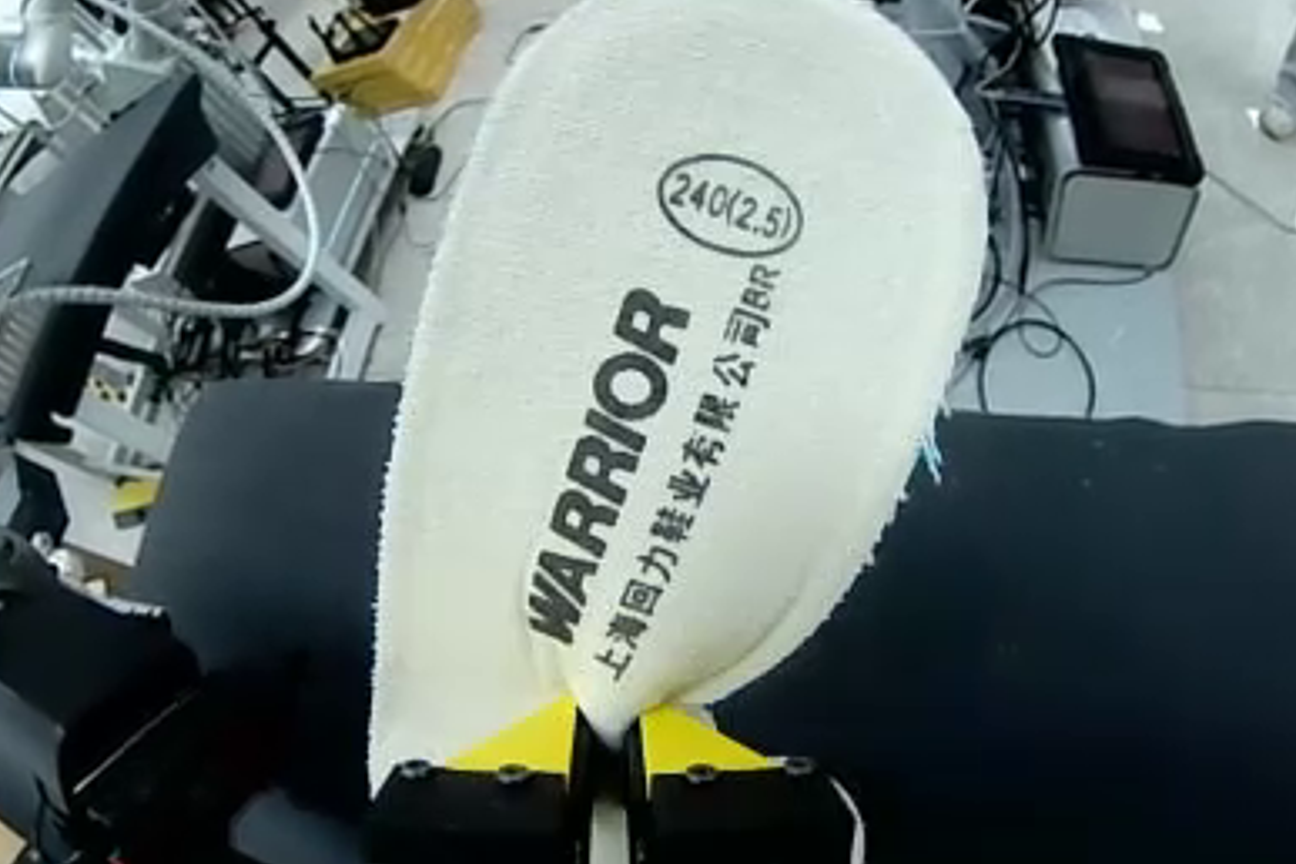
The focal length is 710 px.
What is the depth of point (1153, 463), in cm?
24.3
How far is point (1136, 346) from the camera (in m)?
0.857
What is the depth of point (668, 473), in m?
0.095
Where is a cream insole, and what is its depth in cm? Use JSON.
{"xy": [691, 363], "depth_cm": 9.0}
